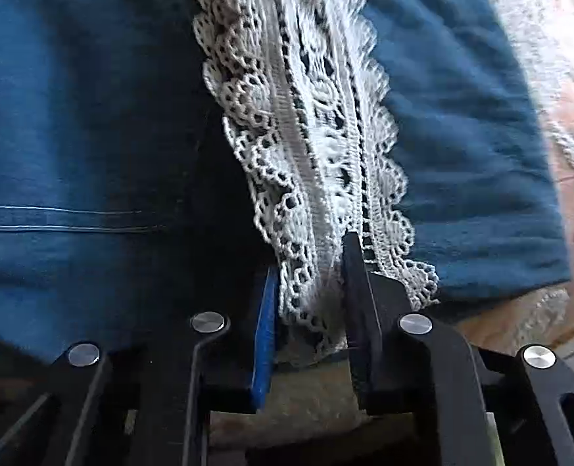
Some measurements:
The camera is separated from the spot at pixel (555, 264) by 16.6 centimetres.
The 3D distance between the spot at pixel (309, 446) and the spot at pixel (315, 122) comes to 17.1 centimetres.
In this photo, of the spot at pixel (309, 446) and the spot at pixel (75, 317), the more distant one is the spot at pixel (309, 446).
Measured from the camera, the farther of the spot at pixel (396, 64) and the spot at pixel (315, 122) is the spot at pixel (396, 64).
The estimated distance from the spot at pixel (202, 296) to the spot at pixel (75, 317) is 3.8 centimetres.
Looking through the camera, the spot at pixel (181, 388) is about 6.5 centimetres away.
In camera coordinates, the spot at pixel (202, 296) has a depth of 11.9 centimetres.
